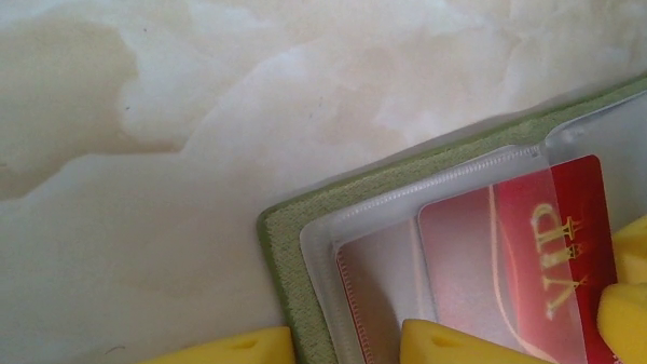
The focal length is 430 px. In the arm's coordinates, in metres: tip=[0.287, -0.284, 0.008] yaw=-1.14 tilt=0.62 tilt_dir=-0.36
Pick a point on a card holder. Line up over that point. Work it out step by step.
Card holder: at (365, 252)
Going straight down, the gripper lands at: (340, 339)
Gap right in the image ≈ 0.007 m
Gap up in the image ≈ 0.019 m
Image right, in the arm's axes = (cos(yaw), sin(yaw)) = (cos(-1.14), sin(-1.14)) = (0.418, -0.909)
Image up, in the arm's axes = (-sin(yaw), cos(yaw)) = (0.909, 0.418)
Move = gap right × image right + gap up × image up = 0.007 × (0.418, -0.909) + 0.019 × (0.909, 0.418) = (0.020, 0.002) m
New position = tip + move = (0.287, -0.284) + (0.020, 0.002) = (0.307, -0.282) m
Distance to move = √(0.020² + 0.002²) = 0.02010 m
Lined up already (within 0.02 m)? 0.02010 ≥ 0.02, so no
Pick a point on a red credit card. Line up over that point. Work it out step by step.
Red credit card: at (519, 252)
Going straight down, the gripper lands at: (340, 339)
Gap right in the image ≈ 0.048 m
Gap up in the image ≈ 0.016 m
Image right, in the arm's axes = (cos(yaw), sin(yaw)) = (cos(-1.14), sin(-1.14)) = (0.418, -0.909)
Image up, in the arm's axes = (-sin(yaw), cos(yaw)) = (0.909, 0.418)
Move = gap right × image right + gap up × image up = 0.048 × (0.418, -0.909) + 0.016 × (0.909, 0.418) = (0.035, -0.037) m
New position = tip + move = (0.287, -0.284) + (0.035, -0.037) = (0.322, -0.321) m
Distance to move = √(0.035² + (-0.037)²) = 0.051 m
Lined up already (within 0.02 m)? 0.051 ≥ 0.02, so no
